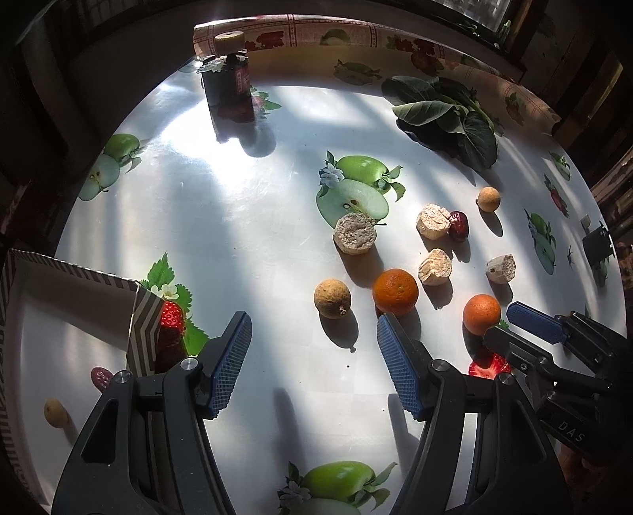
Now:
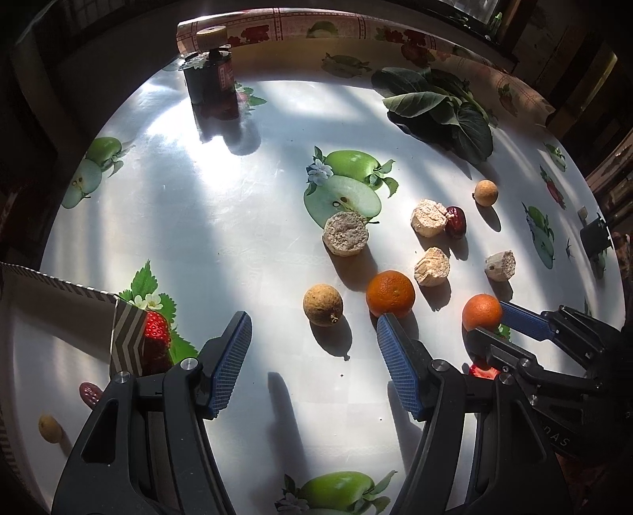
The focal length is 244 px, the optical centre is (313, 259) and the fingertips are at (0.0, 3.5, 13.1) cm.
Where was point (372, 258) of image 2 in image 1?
[378, 257]
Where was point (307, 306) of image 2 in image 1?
[318, 298]
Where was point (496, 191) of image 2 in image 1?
[499, 198]
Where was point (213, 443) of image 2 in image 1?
[218, 435]
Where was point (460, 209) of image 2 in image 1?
[463, 214]
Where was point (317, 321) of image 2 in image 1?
[326, 313]
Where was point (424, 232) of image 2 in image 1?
[428, 234]
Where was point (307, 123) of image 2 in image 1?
[320, 128]
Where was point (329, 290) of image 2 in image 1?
[339, 284]
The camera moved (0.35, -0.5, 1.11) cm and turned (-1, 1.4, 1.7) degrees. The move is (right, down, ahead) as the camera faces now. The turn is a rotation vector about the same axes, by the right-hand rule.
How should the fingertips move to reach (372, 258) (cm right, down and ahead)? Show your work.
Same point in image 1: (378, 257)
Lens distortion: small
Without the rotation = (378, 257) rotated by (1, -1.4, -1.7) degrees = (372, 251)
Parallax in y = 251 − 258 = -7 px, too small to triangulate
Depth ≈ 17.0 cm
Right of the camera = (x − centre x) × depth / focal length = (372 − 313) × 17.0 / 244 = 4.1 cm
Down from the camera = (y − centre y) × depth / focal length = (258 − 259) × 17.0 / 244 = -0.1 cm
From the fingertips = (right, down, depth) − fingertips = (4.1, -0.1, 17.0) − (0.0, 3.5, 13.1) = (4.1, -3.6, 3.9) cm
Between the fingers? no
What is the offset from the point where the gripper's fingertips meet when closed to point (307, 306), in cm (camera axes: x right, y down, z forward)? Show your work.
Same point in image 1: (318, 298)
Lens distortion: small
Without the rotation = (318, 298) rotated by (1, -1.4, -1.7) degrees = (313, 294)
Parallax in y = 294 − 306 = -12 px
Pixels from centre = 294 − 259 = 35 px
Depth = (focal length × move down − pixels from centre × move ahead) / parallax = (244 × (-0.5) − 35 × 1.11) / (-12) = (-122 − 38.85) / (-12) = -160.85 / (-12) = 13.4 cm
Right of the camera = (x − centre x) × depth / focal length = (307 − 313) × 13.4 / 244 = -0.3 cm
Down from the camera = (y − centre y) × depth / focal length = (306 − 259) × 13.4 / 244 = 2.6 cm
From the fingertips = (right, down, depth) − fingertips = (-0.3, 2.6, 13.4) − (0.0, 3.5, 13.1) = (-0.3, -0.9, 0.3) cm
Between the fingers? maybe
